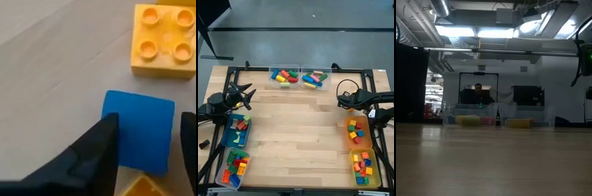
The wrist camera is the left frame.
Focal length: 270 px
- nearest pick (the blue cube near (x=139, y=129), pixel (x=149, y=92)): blue cube near (x=139, y=129)
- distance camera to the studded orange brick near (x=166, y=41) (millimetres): 124
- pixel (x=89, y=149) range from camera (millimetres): 73
